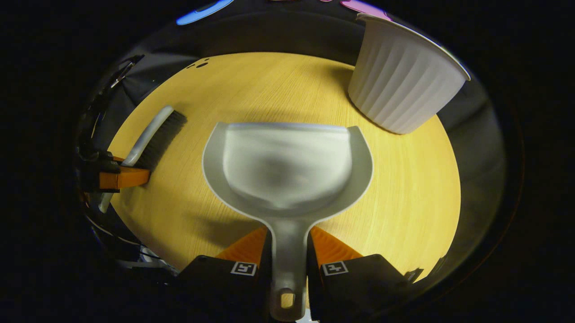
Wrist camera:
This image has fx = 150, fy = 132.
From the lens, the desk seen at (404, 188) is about 17.8 cm away.
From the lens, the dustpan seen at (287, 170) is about 16.6 cm away.
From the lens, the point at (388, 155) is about 20.2 cm away.
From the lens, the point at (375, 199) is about 17.0 cm away.
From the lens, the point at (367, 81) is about 17.7 cm away.
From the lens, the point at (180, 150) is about 19.1 cm away.
